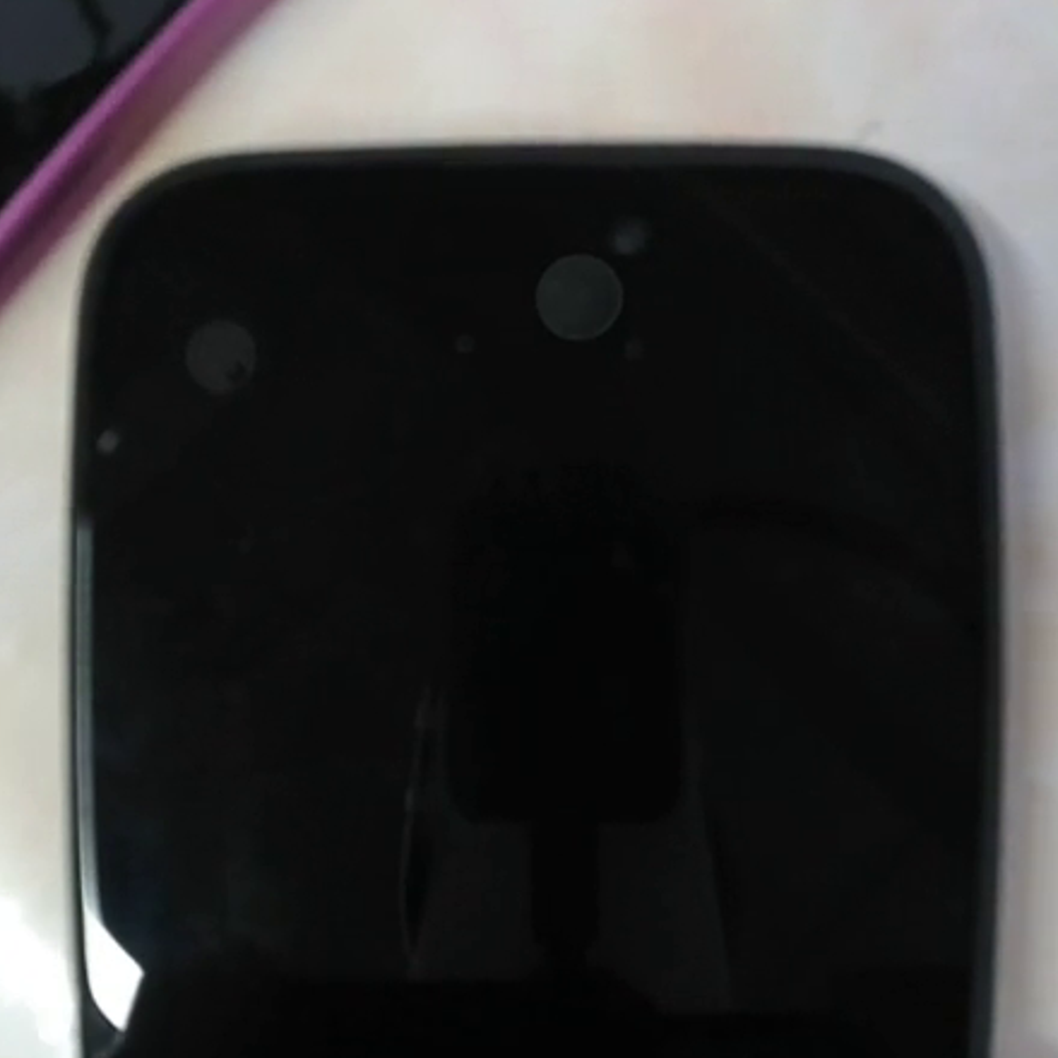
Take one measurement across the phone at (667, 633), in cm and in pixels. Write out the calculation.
True size ≈ 7.0 cm
Edge pixels: (75, 635), (999, 632)
Size in the image = √((999 − 75)² + (635 − 632)²) = 924 px
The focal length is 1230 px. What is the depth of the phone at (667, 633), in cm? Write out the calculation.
Distance from the camera = focal length × true size / size in the image = 1230 × 7.0 / 924 = 9.3 cm
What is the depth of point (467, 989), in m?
0.088
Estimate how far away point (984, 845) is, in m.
0.088
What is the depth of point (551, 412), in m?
0.090
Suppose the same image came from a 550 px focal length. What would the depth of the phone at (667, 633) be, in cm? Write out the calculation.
Distance from the camera = focal length × true size / size in the image = 550 × 7.0 / 924 = 4.2 cm
